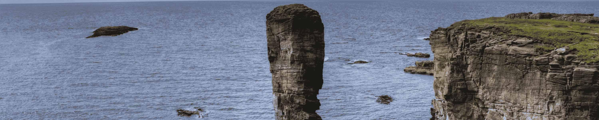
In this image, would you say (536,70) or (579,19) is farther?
(579,19)

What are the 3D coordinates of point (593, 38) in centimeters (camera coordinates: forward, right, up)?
(3362, 1985, 145)

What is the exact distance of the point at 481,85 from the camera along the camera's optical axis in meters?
35.4

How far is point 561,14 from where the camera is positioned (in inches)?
1923

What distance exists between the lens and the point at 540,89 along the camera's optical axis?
31.7m

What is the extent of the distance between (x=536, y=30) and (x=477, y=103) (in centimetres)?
658

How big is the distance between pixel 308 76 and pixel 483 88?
41.2 ft

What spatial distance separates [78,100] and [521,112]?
6384 cm

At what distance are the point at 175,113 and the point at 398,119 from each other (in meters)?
29.4

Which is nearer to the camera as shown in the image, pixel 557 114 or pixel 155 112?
pixel 557 114

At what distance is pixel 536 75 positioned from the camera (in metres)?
31.6

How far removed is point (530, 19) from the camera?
44031 millimetres

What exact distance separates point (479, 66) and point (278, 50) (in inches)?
556

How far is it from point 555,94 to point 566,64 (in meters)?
1.97

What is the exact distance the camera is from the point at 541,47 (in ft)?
105

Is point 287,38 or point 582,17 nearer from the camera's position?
point 287,38

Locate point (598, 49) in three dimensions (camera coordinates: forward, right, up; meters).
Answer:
(31.09, 18.66, 0.65)

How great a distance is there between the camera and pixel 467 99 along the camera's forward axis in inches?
1469

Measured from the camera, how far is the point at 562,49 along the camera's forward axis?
31.3m

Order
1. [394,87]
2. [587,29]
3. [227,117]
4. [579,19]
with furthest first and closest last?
[394,87], [227,117], [579,19], [587,29]

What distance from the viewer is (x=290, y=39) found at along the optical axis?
33.5 meters

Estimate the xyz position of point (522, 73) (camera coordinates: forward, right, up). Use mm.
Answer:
(32250, 14414, -846)

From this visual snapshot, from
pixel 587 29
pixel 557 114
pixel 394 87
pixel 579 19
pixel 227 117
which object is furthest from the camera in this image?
pixel 394 87
